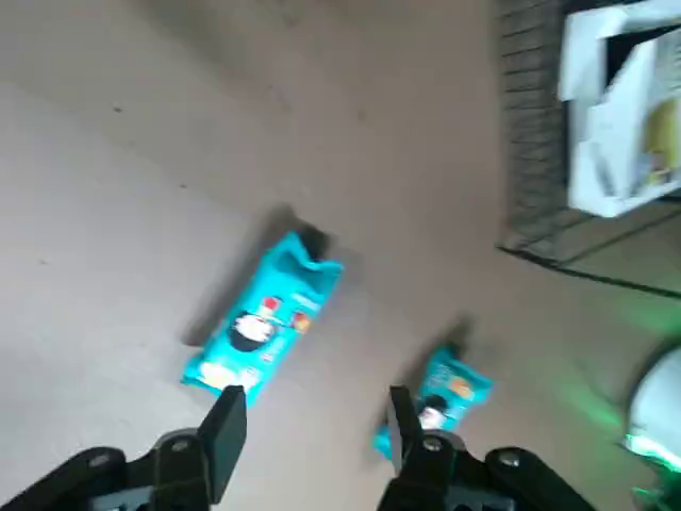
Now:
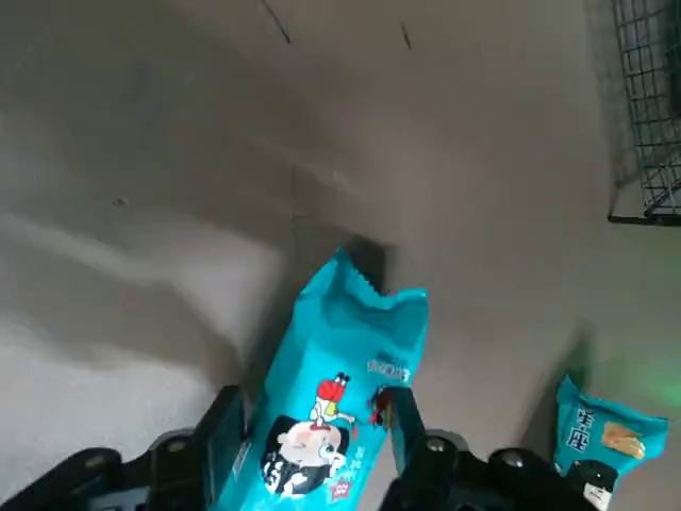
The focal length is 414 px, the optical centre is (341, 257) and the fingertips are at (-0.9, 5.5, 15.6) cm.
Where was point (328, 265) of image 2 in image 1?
[282, 239]
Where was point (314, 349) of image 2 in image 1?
[267, 280]
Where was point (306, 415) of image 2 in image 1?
[255, 312]
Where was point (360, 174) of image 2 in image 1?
[316, 189]
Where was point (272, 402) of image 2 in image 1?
[240, 302]
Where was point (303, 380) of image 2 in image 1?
[257, 294]
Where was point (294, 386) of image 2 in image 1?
[252, 296]
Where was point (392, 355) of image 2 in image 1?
[308, 294]
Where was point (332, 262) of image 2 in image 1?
[288, 237]
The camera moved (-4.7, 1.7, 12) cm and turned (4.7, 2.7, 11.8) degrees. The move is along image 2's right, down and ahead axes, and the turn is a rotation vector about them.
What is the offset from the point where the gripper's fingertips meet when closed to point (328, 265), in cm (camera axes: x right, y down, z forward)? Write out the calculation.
In image 1: (282, 239)
Lens distortion: small
Corrected for the turn = (282, 239) rotated by (-4.7, -2.7, -11.8) degrees = (263, 287)
Parallax in x = 263 - 328 = -65 px
Pixels from centre = 263 - 341 = -78 px
Depth = (focal length * move right - pixels from centre * move ahead) / parallax = (414 * (-4.7) - (-78) * 12) / (-65) = (-1945.8 - (-936)) / (-65) = -1009.8 / (-65) = 15.5 cm
Right of the camera = (x - centre x) * depth / focal length = (328 - 341) * 15.5 / 414 = -0.5 cm
Down from the camera = (y - centre y) * depth / focal length = (265 - 257) * 15.5 / 414 = 0.3 cm
From the fingertips = (right, down, depth) - fingertips = (-0.5, 0.3, 15.5) - (-0.9, 5.5, 15.6) = (0.4, -5.2, -0.1) cm
Between the fingers? no
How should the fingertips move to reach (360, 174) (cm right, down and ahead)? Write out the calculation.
In image 1: (316, 189)
Lens distortion: small
Corrected for the turn = (316, 189) rotated by (-4.7, -2.7, -11.8) degrees = (287, 232)
Parallax in x = 287 - 360 = -73 px
Pixels from centre = 287 - 341 = -54 px
Depth = (focal length * move right - pixels from centre * move ahead) / parallax = (414 * (-4.7) - (-54) * 12) / (-73) = (-1945.8 - (-648)) / (-73) = -1297.8 / (-73) = 17.8 cm
Right of the camera = (x - centre x) * depth / focal length = (360 - 341) * 17.8 / 414 = 0.8 cm
Down from the camera = (y - centre y) * depth / focal length = (174 - 257) * 17.8 / 414 = -3.6 cm
From the fingertips = (right, down, depth) - fingertips = (0.8, -3.6, 17.8) - (-0.9, 5.5, 15.6) = (1.7, -9.1, 2.2) cm
Between the fingers? no
